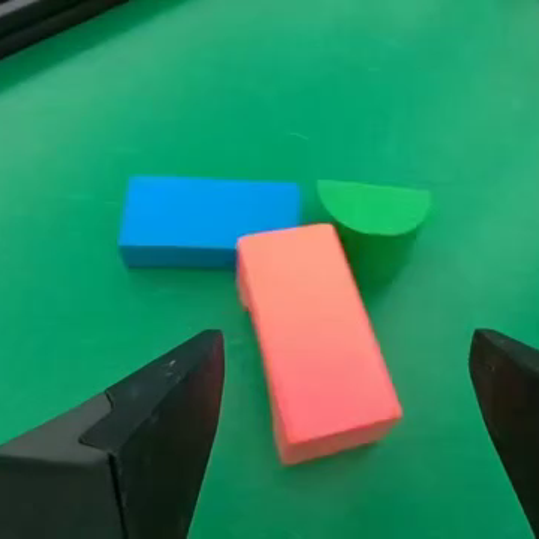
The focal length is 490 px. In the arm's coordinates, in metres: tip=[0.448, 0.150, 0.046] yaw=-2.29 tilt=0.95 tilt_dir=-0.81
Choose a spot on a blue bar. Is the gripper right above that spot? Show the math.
Blue bar: pixel (204, 220)
Going straight down, the gripper lands at: (332, 387)
Offset right in the image: about -0.040 m
Offset up in the image: about 0.063 m
Image right, in the arm's axes = (cos(yaw), sin(yaw)) = (cos(-2.29), sin(-2.29)) = (-0.659, -0.752)
Image up, in the arm's axes = (-sin(yaw), cos(yaw)) = (0.752, -0.659)
Move = offset right * image right + offset up * image up = -0.040 * (-0.659, -0.752) + 0.063 * (0.752, -0.659) = (0.074, -0.011) m
Goal = tip + move = (0.448, 0.150) + (0.074, -0.011) = (0.522, 0.139) m
Length of the move = sqrt(0.074^2 + (-0.011)^2) = 0.075 m
Lined up (within 0.02 m)? 0.075 >= 0.02, so no
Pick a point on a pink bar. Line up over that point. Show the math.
Pink bar: pixel (315, 337)
Going straight down, the gripper lands at: (332, 387)
Offset right in the image: about -0.004 m
Offset up in the image: about 0.014 m
Image right, in the arm's axes = (cos(yaw), sin(yaw)) = (cos(-2.29), sin(-2.29)) = (-0.659, -0.752)
Image up, in the arm's axes = (-sin(yaw), cos(yaw)) = (0.752, -0.659)
Move = offset right * image right + offset up * image up = -0.004 * (-0.659, -0.752) + 0.014 * (0.752, -0.659) = (0.013, -0.006) m
Goal = tip + move = (0.448, 0.150) + (0.013, -0.006) = (0.461, 0.144) m
Length of the move = sqrt(0.013^2 + (-0.006)^2) = 0.014 m
Lined up already (within 0.02 m)? 0.014 < 0.02, so yes
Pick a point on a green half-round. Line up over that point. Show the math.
Green half-round: pixel (375, 213)
Going straight down, the gripper lands at: (332, 387)
Offset right in the image: about 0.015 m
Offset up in the image: about 0.057 m
Image right, in the arm's axes = (cos(yaw), sin(yaw)) = (cos(-2.29), sin(-2.29)) = (-0.659, -0.752)
Image up, in the arm's axes = (-sin(yaw), cos(yaw)) = (0.752, -0.659)
Move = offset right * image right + offset up * image up = 0.015 * (-0.659, -0.752) + 0.057 * (0.752, -0.659) = (0.033, -0.049) m
Goal = tip + move = (0.448, 0.150) + (0.033, -0.049) = (0.481, 0.101) m
Length of the move = sqrt(0.033^2 + (-0.049)^2) = 0.059 m
Lined up already (within 0.02 m)? 0.059 >= 0.02, so no
